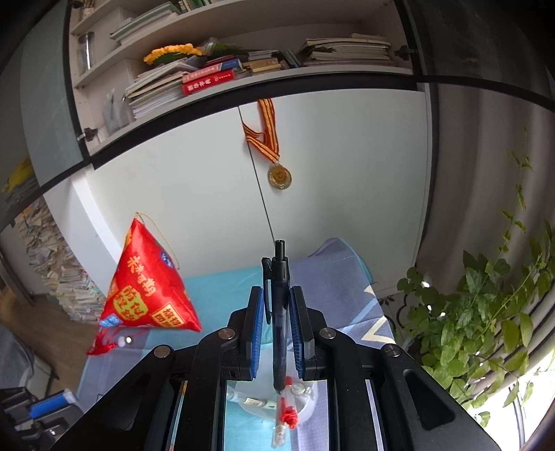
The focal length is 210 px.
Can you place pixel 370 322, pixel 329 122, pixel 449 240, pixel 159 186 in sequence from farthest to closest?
1. pixel 449 240
2. pixel 159 186
3. pixel 329 122
4. pixel 370 322

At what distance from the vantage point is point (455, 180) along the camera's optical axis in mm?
469

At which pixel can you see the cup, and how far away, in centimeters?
(305,399), 12.4 centimeters

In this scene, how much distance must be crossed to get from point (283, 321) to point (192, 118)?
0.51 m

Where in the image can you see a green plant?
(486, 312)

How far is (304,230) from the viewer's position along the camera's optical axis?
620mm

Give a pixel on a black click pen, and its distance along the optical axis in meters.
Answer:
(280, 312), 0.117 meters

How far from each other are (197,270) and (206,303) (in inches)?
13.67

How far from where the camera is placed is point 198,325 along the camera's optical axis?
31.6 centimetres

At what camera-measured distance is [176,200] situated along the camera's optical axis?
1.775 ft

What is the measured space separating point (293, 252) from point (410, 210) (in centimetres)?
41.6

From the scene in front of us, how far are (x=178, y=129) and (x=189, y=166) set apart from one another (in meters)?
0.10

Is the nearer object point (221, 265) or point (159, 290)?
point (159, 290)

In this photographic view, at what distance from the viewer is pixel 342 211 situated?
0.59 m

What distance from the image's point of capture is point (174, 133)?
0.44 meters

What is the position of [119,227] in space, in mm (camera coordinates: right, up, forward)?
(-520, 31, 573)

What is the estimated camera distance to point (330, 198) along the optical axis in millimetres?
565

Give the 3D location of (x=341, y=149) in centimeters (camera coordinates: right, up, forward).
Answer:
(16.6, 22.1, 48.9)

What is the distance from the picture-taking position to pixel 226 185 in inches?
20.85

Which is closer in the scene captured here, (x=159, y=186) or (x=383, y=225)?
(x=159, y=186)
